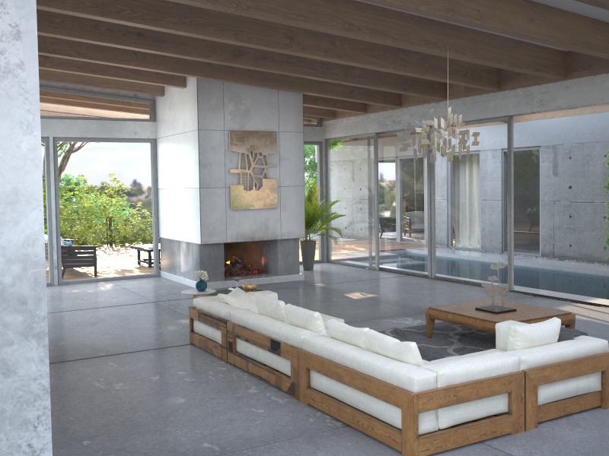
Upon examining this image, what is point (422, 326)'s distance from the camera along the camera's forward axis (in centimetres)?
815

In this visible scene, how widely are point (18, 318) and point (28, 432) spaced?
1.26 ft

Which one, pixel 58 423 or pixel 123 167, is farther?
pixel 123 167

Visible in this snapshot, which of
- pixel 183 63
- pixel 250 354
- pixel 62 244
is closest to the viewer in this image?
pixel 250 354

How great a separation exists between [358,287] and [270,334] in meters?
5.60

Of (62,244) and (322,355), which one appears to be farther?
(62,244)

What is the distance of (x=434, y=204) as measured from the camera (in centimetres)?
1216

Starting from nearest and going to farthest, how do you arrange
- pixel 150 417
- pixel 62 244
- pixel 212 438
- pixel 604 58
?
pixel 212 438 < pixel 150 417 < pixel 604 58 < pixel 62 244

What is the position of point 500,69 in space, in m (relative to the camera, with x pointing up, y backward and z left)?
(2.44, -10.51, -3.01)

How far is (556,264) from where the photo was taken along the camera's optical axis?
46.1 feet

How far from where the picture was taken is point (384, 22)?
7.86 m

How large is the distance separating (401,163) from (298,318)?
7.63 metres

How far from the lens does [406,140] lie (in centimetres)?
695

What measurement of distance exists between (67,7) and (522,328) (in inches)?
220

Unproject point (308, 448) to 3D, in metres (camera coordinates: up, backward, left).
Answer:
(-1.45, -4.44, -0.03)

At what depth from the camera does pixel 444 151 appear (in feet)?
21.6

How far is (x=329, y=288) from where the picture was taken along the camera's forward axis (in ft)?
37.0

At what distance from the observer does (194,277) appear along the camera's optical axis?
38.1ft

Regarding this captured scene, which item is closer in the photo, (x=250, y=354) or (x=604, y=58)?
(x=250, y=354)

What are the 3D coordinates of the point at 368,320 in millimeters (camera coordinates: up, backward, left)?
(-1169, -8602, -810)

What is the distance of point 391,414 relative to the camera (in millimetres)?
4435

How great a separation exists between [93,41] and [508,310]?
5.94 metres

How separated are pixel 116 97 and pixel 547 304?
826 cm
